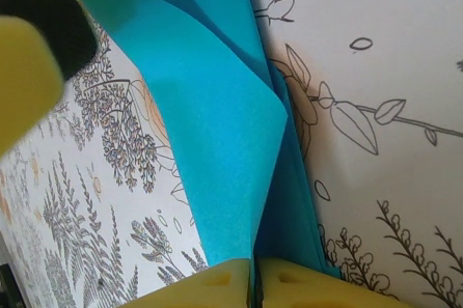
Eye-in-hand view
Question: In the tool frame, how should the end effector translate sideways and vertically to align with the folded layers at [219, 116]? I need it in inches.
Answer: left: 0.3, up: 1.2

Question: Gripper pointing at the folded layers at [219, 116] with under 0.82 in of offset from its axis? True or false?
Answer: false

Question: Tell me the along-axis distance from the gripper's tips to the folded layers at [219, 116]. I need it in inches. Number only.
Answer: 0.8

